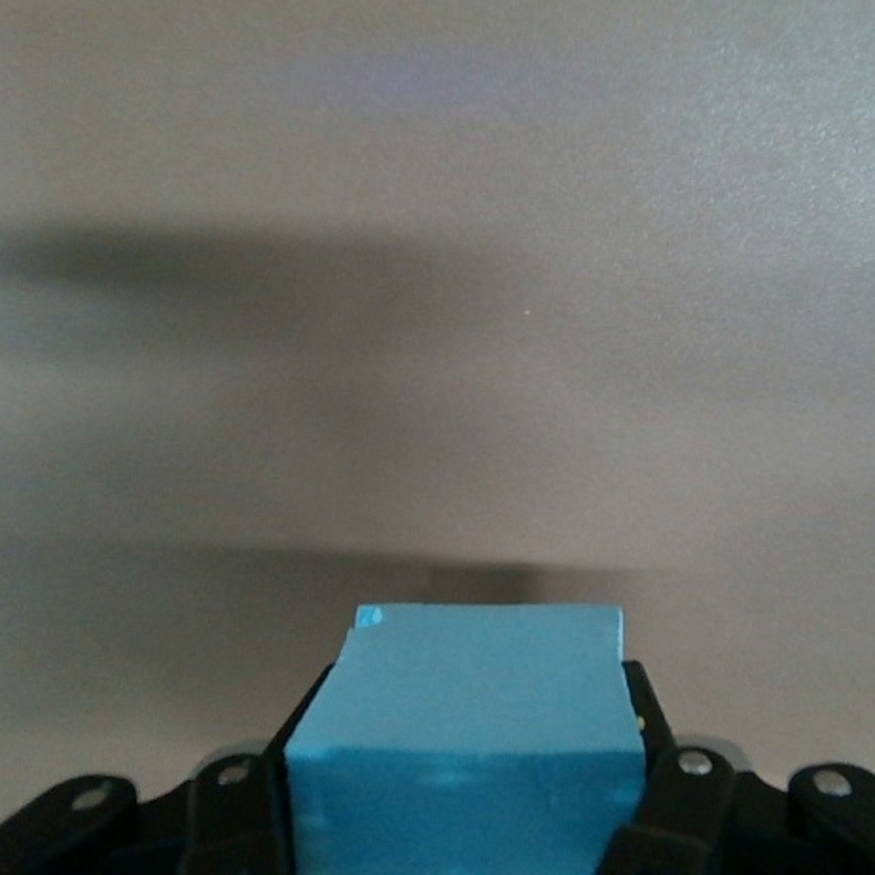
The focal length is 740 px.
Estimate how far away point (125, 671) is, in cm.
21.0
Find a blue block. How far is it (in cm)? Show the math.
Location: (466, 743)
Opposite edges: (290, 739), (641, 739)
Apparent size = 641 - 290 = 351 px
True size ≈ 5.8 cm
Distance from the camera = focal length × true size / apparent size = 740 × 5.8 / 351 = 12.2 cm
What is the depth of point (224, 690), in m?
0.211
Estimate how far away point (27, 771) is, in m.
0.220
